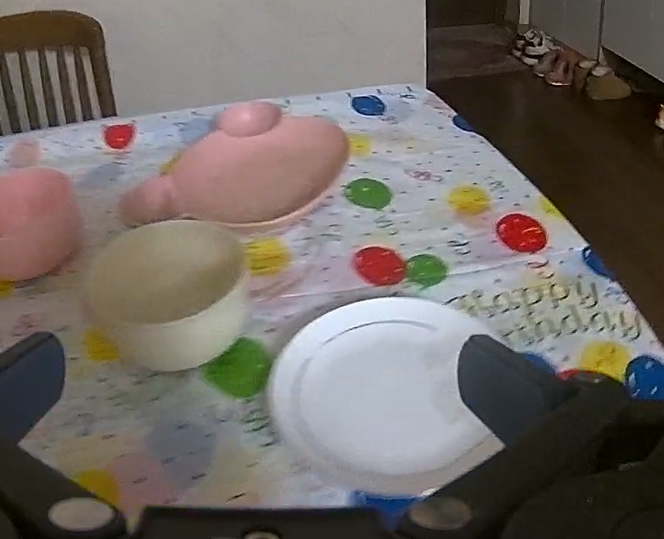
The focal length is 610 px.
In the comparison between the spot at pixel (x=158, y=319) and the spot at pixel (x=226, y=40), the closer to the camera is the spot at pixel (x=158, y=319).
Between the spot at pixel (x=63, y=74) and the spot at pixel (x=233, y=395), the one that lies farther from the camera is the spot at pixel (x=63, y=74).
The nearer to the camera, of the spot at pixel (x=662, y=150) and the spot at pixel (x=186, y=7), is the spot at pixel (x=186, y=7).
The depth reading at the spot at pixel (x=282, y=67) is 1.40 m.
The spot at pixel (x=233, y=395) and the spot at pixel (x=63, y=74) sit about 1.09 m from each other.
